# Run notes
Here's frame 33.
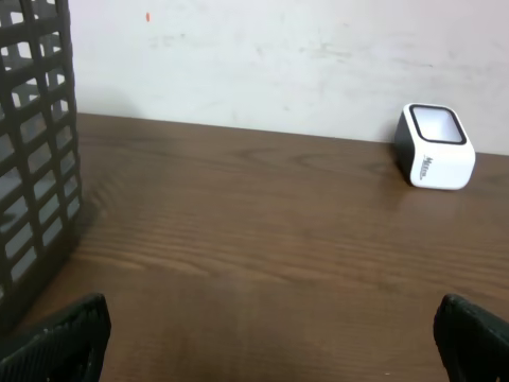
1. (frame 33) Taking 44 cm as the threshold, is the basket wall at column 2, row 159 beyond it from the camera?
no
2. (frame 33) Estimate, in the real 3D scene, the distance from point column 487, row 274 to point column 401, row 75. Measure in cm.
33.5
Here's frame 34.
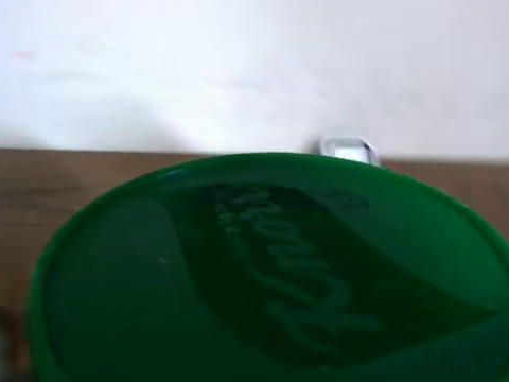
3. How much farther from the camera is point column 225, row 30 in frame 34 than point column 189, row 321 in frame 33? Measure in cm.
13.8
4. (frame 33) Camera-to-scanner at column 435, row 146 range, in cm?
45.2
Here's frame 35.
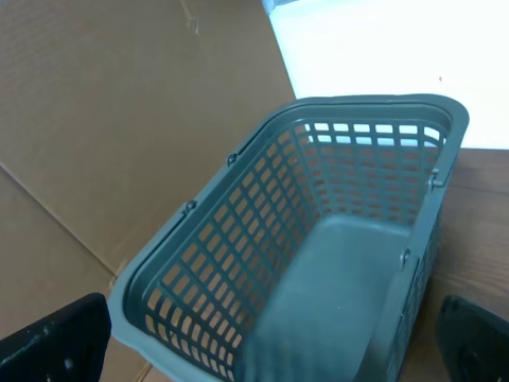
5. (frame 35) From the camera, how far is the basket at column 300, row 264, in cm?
64.5
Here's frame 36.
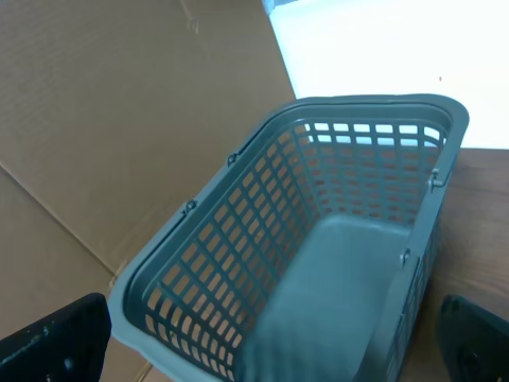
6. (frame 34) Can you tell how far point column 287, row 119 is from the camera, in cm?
53.8
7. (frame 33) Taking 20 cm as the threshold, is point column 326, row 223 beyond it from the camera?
yes
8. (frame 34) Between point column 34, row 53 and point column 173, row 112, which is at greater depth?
point column 173, row 112
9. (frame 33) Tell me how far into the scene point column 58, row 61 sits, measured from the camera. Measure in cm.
23.9
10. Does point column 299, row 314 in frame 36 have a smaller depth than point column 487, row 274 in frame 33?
no
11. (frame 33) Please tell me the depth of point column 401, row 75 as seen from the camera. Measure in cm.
53.8
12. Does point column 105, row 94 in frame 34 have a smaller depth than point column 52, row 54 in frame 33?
no
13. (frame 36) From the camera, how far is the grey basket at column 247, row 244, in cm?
54.0
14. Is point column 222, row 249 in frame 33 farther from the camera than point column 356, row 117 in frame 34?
no
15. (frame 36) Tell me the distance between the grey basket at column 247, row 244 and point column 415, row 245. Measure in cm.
29.1
